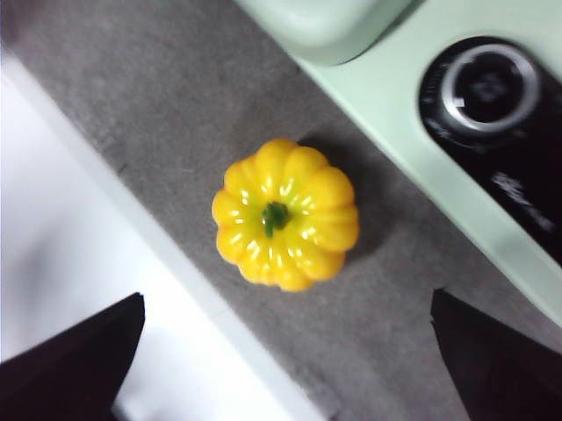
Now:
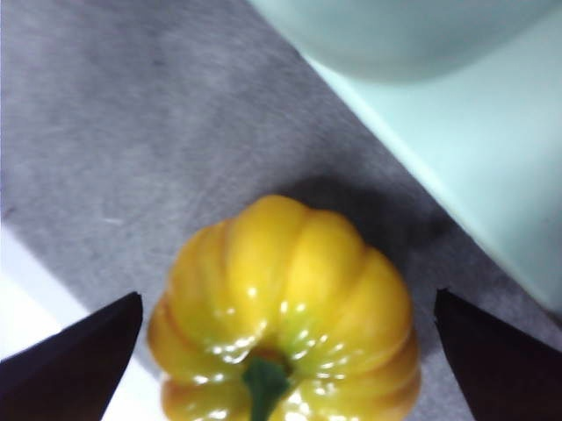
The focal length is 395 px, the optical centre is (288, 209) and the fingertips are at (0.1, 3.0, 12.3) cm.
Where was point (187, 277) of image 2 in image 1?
[235, 173]
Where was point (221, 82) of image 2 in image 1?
[256, 87]
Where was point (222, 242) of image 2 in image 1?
[252, 159]
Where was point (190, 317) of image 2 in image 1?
[236, 190]
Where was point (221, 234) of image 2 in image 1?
[252, 156]
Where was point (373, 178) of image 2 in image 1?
[340, 138]
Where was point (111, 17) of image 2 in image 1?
[197, 53]
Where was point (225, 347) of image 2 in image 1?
[253, 200]
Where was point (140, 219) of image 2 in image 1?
[203, 168]
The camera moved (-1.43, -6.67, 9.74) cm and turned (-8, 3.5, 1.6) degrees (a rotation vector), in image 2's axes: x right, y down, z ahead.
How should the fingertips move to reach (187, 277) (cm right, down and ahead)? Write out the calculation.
Same point in image 1: (235, 173)
Lens distortion: small
With the camera's turn undone = (235, 173) rotated by (8, -3.5, -1.6) degrees = (207, 118)
Parallax in y = 118 - 277 = -159 px
Pixels from centre = 118 - 209 = -91 px
Depth = (focal length · move down - pixels from centre · move ahead) / parallax = (395 · (-6.67) - (-91) · 9.74) / (-159) = (-2634.65 - (-886.34)) / (-159) = -1748.31 / (-159) = 11.0 cm
Right of the camera = (x - centre x) · depth / focal length = (187 - 288) · 11.0 / 395 = -2.8 cm
Down from the camera = (y - centre y) · depth / focal length = (277 - 209) · 11.0 / 395 = 1.9 cm
From the fingertips = (right, down, depth) - fingertips = (-2.8, 1.9, 11.0) - (0.1, 3.0, 12.3) = (-2.9, -1.1, -1.3) cm
Is that point where the fingertips would close? maybe
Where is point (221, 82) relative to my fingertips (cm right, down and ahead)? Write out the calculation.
Same point in image 1: (256, 87)
Lens distortion: small
With the camera's turn undone = (256, 87) rotated by (8, -3.5, -1.6) degrees = (225, 24)
Parallax in y = 24 - 82 = -58 px
Pixels from centre = 24 - 209 = -185 px
Depth = (focal length · move down - pixels from centre · move ahead) / parallax = (395 · (-6.67) - (-185) · 9.74) / (-58) = (-2634.65 - (-1801.9)) / (-58) = -832.75 / (-58) = 14.4 cm
Right of the camera = (x - centre x) · depth / focal length = (221 - 288) · 14.4 / 395 = -2.4 cm
Down from the camera = (y - centre y) · depth / focal length = (82 - 209) · 14.4 / 395 = -4.6 cm
From the fingertips = (right, down, depth) - fingertips = (-2.4, -4.6, 14.4) - (0.1, 3.0, 12.3) = (-2.5, -7.6, 2.1) cm
Is that point where the fingertips would close? no
